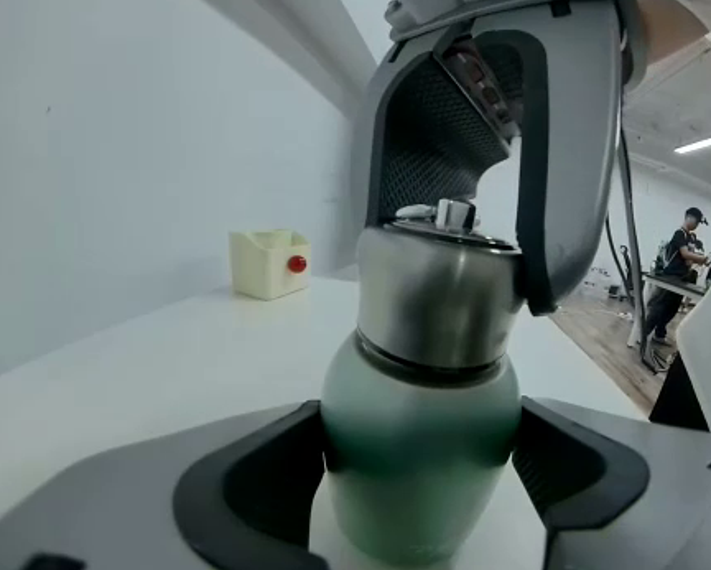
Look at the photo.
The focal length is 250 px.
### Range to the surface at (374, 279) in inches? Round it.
3

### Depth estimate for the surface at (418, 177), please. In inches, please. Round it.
4

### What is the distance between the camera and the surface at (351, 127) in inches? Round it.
42

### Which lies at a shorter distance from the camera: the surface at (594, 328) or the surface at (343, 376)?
surface at (343, 376)

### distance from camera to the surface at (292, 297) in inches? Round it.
18

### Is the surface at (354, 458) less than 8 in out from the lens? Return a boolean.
true

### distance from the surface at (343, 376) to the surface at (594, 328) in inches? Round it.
131

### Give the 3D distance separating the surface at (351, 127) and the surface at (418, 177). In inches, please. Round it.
46

